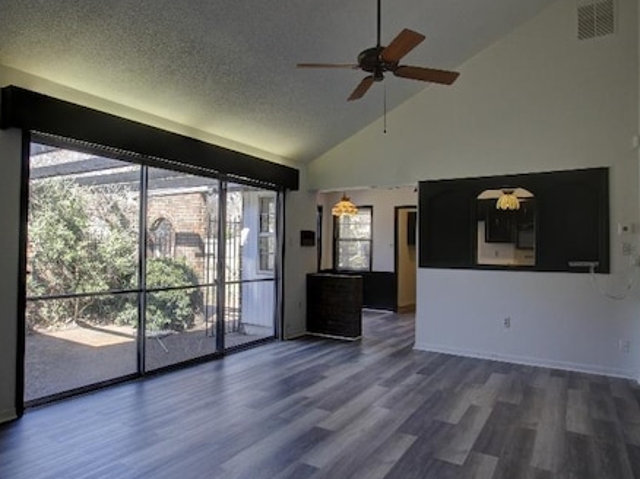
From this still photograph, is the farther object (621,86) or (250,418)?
(621,86)

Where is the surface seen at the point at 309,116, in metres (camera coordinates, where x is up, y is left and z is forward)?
(1.54, 0.15, 5.82)

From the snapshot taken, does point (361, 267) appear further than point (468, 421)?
Yes

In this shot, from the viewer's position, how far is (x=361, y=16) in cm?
436

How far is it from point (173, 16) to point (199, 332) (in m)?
3.49

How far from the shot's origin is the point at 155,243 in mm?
4856

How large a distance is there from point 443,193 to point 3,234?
4.91m

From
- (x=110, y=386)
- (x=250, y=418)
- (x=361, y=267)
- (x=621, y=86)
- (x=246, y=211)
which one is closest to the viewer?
(x=250, y=418)

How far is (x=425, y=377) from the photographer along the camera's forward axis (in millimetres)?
5033

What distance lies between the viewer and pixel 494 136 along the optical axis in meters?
5.90

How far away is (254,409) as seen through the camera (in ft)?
12.9

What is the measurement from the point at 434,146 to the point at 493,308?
86.4 inches

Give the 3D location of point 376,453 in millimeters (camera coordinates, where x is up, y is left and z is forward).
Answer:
(-1424, -367, 3175)

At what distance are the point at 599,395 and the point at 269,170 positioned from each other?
4414 mm

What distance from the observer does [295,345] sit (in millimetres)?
6503

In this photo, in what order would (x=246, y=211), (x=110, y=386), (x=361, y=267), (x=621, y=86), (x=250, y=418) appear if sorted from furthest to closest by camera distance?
(x=361, y=267), (x=246, y=211), (x=621, y=86), (x=110, y=386), (x=250, y=418)

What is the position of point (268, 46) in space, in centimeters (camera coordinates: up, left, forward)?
(178, 48, 427)

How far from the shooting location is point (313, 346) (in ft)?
21.1

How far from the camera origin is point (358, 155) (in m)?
6.85

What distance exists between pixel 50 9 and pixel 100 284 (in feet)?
7.70

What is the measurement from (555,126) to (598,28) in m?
1.11

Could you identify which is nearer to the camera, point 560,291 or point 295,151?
point 560,291

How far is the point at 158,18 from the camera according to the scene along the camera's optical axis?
349 centimetres
